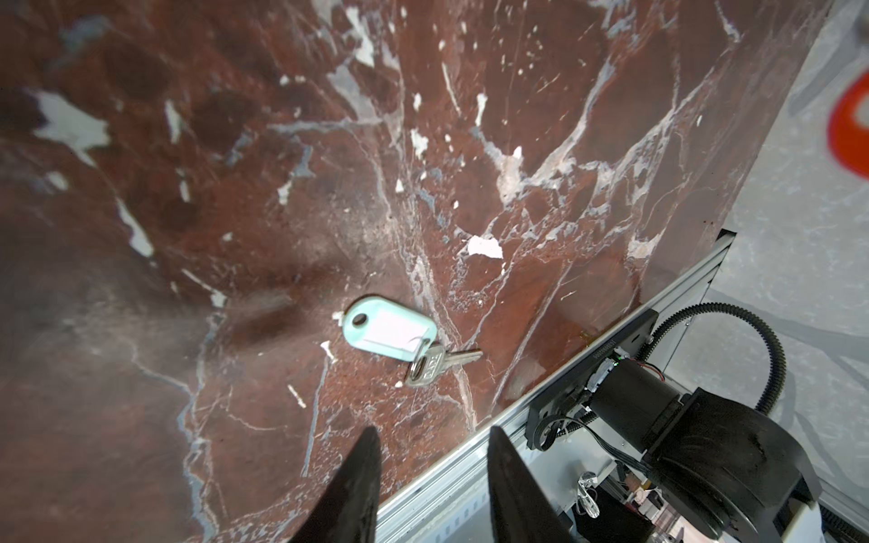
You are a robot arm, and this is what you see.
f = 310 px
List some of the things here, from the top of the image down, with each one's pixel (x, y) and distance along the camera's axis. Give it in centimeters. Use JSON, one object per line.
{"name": "light green key tag", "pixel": [377, 325], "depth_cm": 12.7}
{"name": "silver key", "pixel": [423, 371], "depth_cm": 15.9}

